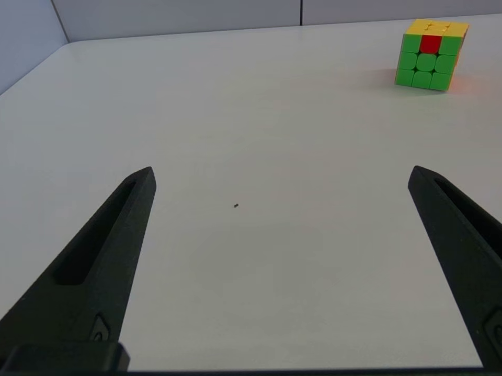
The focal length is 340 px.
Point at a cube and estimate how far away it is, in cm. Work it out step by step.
Pixel: (434, 38)
Edge pixels: (425, 87), (438, 20)
Size in pixels = √((438 − 425)² + (87 − 20)²) = 68 px
Physical size ≈ 7.2 cm
Depth = focal length × physical size / size in pixels = 340 × 7.2 / 68 = 36.0 cm
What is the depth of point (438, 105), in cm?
35.2
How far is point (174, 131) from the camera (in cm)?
34.2
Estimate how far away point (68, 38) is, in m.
0.584
